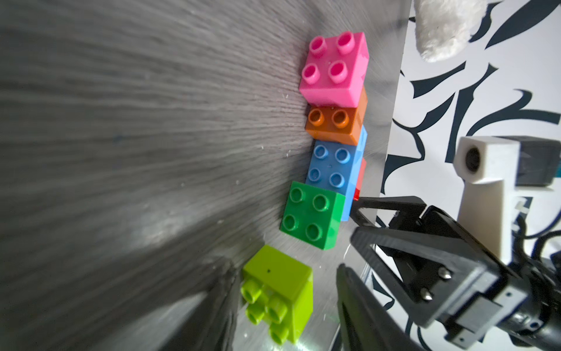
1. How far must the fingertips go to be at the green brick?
about 1.3 inches
